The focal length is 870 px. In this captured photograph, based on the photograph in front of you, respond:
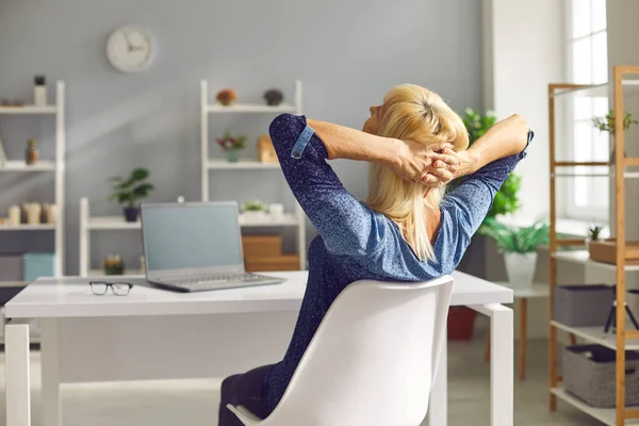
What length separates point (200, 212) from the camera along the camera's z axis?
9.55 feet

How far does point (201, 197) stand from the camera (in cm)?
589

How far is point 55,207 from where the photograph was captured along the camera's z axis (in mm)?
5547

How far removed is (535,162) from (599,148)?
1.92 feet

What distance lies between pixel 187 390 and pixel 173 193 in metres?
1.78

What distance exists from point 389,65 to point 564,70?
3.94 feet

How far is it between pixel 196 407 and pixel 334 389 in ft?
7.94

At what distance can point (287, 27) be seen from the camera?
598 cm

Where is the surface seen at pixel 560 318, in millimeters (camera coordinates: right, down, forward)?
(1077, 473, 3865)

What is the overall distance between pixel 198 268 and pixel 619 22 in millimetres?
2281

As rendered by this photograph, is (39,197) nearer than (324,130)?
No

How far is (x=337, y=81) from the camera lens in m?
6.02

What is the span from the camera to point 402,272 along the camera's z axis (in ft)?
6.12

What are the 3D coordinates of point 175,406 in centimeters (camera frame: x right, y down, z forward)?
(-70, 94, 421)

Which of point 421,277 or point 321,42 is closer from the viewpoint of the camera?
point 421,277

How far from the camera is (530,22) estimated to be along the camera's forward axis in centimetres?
591

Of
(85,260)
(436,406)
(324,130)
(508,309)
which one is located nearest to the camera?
(324,130)

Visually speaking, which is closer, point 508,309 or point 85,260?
point 508,309

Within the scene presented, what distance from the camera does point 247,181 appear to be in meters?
6.00

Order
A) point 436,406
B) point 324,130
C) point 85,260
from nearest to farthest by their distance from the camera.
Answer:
point 324,130, point 436,406, point 85,260

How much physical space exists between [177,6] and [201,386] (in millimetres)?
2655

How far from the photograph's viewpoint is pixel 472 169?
2.00m

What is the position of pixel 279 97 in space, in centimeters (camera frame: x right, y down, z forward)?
(-26, -76, 566)
